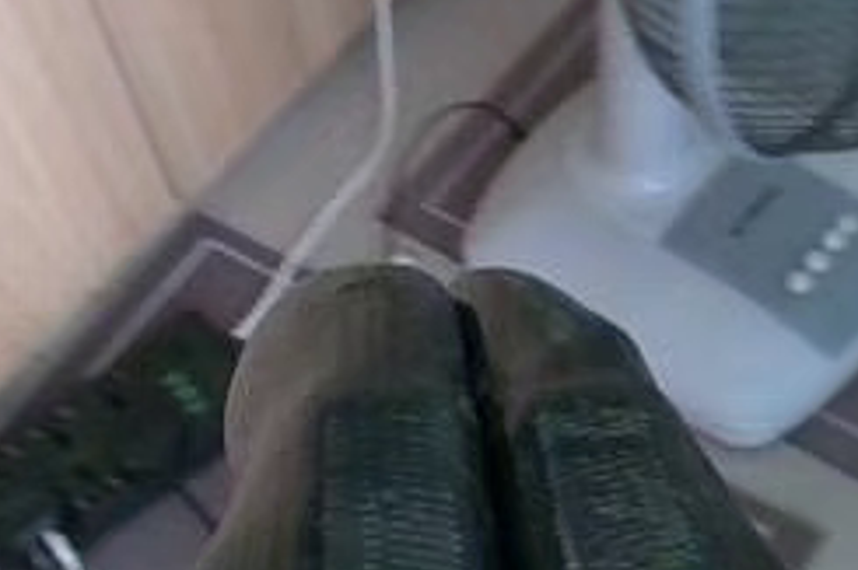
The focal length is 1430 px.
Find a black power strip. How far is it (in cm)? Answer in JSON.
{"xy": [131, 431], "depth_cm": 86.5}
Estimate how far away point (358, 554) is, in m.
0.062
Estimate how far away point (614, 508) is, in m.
0.065
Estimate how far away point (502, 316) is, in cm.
8.7
